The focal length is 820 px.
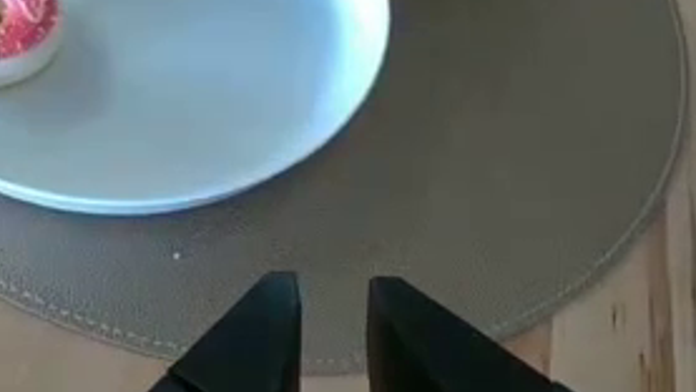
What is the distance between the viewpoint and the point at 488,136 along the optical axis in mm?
323

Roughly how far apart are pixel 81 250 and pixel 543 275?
161mm

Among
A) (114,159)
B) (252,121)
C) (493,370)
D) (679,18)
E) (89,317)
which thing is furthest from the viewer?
(679,18)

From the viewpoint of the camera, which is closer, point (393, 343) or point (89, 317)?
point (393, 343)

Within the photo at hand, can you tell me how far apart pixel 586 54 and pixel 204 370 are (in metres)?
0.321

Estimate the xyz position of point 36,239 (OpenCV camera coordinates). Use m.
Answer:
(-0.099, 0.014, 0.250)

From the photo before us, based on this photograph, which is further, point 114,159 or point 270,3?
point 270,3

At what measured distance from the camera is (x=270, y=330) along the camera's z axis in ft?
0.281

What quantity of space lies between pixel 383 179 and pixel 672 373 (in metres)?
0.120

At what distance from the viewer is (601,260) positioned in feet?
1.010

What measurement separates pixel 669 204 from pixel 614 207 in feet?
0.088

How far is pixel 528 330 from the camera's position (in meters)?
0.286

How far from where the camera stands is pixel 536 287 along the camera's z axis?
0.295m

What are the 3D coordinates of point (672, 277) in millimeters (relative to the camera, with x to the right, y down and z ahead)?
(120, 30, 315)

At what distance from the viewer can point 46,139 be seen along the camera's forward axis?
26.4cm

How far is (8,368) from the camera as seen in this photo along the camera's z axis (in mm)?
230

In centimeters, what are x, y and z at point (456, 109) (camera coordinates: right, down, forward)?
(4.2, -3.4, 32.7)

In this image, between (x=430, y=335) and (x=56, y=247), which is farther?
(x=56, y=247)

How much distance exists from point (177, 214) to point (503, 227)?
11.9 cm

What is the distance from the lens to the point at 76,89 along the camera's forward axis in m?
0.279

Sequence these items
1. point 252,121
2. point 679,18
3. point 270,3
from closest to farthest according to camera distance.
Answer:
point 252,121
point 270,3
point 679,18

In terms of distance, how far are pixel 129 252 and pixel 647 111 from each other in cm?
22.6

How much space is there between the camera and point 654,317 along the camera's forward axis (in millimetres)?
303
